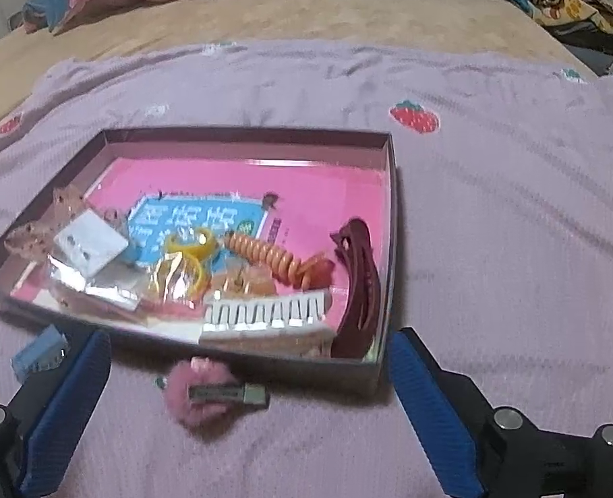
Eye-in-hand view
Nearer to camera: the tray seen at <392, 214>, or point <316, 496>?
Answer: Point <316, 496> is nearer.
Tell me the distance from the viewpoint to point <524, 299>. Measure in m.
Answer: 0.256 meters or so.
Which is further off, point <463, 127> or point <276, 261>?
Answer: Point <463, 127> is farther.
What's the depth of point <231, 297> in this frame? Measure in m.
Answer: I'd say 0.239 meters.
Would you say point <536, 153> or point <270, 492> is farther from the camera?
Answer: Point <536, 153>, I'd say.
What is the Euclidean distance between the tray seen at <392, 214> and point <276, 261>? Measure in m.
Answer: roughly 0.087 meters
